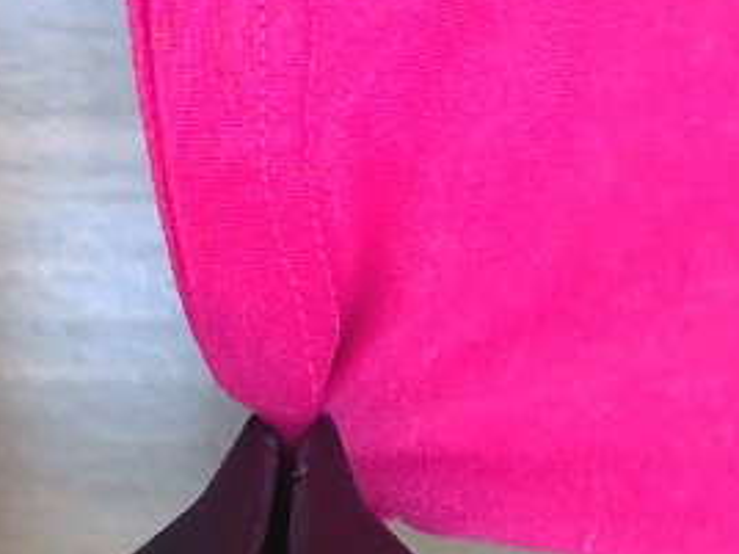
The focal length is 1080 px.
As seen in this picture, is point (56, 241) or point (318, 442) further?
point (56, 241)

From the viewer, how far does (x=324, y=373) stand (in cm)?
14.9

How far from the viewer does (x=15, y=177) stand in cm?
15.3

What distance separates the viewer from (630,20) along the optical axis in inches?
5.42

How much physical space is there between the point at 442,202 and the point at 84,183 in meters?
0.05

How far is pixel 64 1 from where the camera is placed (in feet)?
0.47

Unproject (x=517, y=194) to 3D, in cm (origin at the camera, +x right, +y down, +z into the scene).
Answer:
(1.9, -1.1, 14.4)

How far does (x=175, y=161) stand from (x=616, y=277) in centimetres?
6.1

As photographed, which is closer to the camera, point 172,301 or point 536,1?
point 536,1

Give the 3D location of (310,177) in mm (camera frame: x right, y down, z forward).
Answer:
(-8, -13, 143)

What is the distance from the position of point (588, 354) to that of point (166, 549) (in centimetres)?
7.3

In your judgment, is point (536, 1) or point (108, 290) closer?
point (536, 1)

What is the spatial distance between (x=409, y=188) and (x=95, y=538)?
7.8 centimetres

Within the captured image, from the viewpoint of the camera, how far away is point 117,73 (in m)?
0.15

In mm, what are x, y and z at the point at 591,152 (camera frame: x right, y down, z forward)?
(29, -16, 142)

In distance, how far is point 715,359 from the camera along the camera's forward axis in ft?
0.49

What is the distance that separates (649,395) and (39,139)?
93 mm

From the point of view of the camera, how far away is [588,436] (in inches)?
6.03

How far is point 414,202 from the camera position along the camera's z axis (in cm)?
14.4

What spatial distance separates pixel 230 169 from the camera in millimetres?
143

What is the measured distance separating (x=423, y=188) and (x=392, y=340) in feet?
0.07
